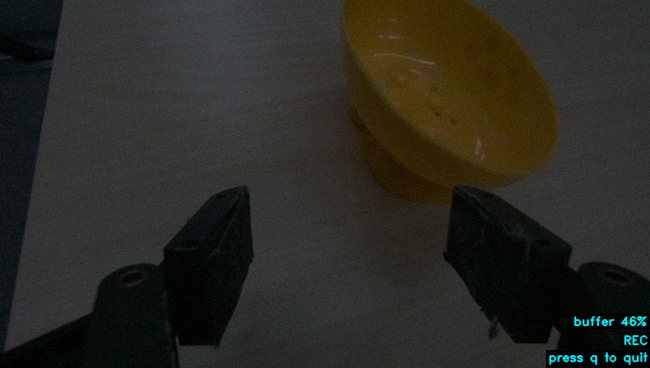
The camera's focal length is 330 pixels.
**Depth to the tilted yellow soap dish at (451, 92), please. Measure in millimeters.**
167 mm

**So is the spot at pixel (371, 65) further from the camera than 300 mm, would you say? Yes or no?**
no

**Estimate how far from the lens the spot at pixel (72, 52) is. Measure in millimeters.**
193 mm

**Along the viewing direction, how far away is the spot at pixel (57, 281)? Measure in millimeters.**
123 mm

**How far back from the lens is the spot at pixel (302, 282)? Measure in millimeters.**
134 mm

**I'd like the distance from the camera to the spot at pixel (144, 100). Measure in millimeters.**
178 mm

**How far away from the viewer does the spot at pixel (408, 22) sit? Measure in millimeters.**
171 mm

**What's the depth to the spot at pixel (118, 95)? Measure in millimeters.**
178 mm

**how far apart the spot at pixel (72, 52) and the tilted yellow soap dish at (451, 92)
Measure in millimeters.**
215 mm

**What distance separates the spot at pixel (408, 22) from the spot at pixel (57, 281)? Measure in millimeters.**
192 mm

